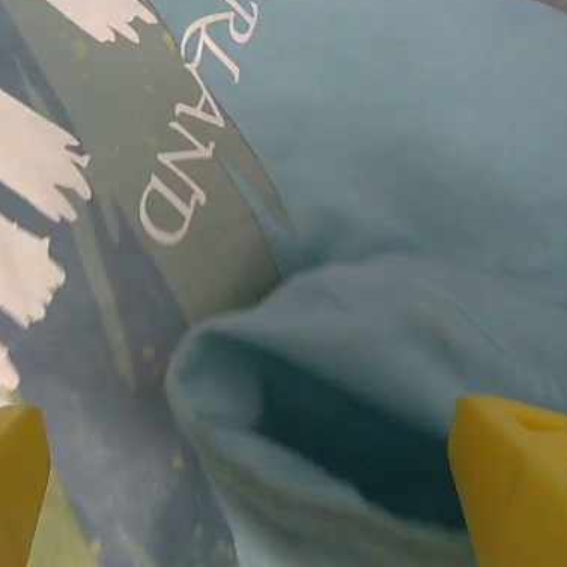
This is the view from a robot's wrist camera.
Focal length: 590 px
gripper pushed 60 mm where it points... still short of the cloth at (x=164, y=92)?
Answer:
Yes
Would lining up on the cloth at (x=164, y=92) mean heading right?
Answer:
No
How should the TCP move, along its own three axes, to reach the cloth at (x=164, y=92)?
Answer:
Left by 21 mm; up by 32 mm; forward by 86 mm
